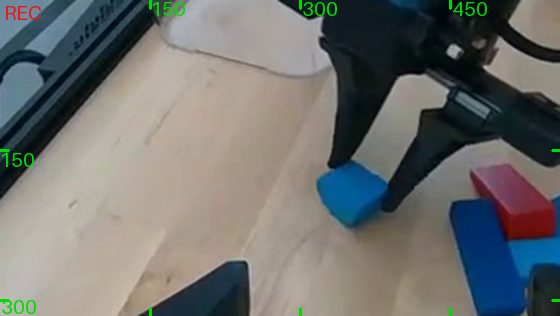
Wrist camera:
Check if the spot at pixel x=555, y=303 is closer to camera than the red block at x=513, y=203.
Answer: Yep.
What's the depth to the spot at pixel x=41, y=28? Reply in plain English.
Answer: Close to 210.9 cm.
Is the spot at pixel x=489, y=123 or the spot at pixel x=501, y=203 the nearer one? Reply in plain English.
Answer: The closer one is the spot at pixel x=489, y=123.
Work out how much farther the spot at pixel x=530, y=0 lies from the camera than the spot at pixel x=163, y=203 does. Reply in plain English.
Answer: Approximately 12.0 cm.
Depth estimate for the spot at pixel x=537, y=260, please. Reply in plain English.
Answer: The depth is 28.9 cm.
